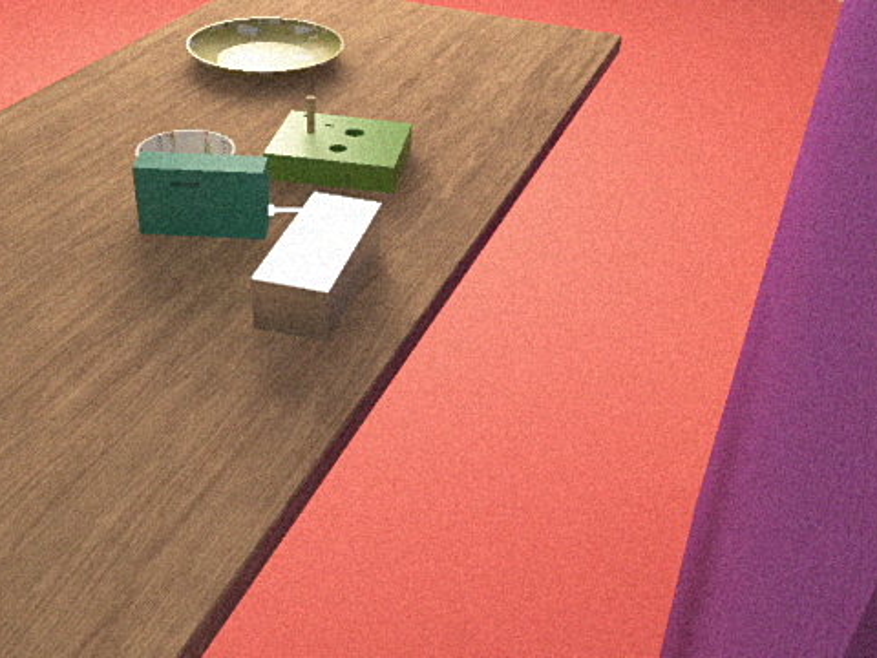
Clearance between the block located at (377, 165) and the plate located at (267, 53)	152 millimeters
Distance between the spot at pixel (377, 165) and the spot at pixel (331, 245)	220 millimeters
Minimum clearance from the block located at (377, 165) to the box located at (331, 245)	119 millimeters
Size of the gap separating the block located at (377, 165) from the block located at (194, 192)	97 millimeters
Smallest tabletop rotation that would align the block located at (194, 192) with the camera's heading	86 deg
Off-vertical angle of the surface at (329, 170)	1 deg
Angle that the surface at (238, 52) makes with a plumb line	88 deg
